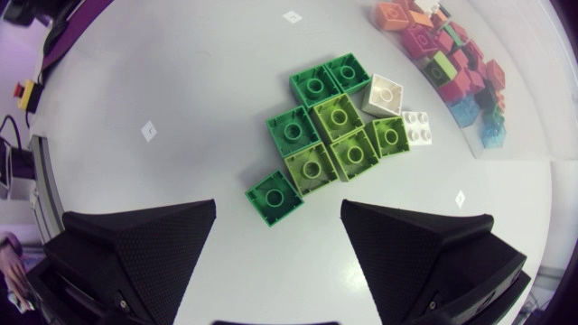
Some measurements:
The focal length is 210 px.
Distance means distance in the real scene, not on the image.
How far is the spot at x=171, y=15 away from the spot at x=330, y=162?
10.7 inches
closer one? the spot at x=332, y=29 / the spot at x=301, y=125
the spot at x=301, y=125
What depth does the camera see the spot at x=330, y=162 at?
5.8 inches
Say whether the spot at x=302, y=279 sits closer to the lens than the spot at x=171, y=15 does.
yes
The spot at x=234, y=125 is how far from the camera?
7.0 inches
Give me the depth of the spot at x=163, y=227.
2.1 inches
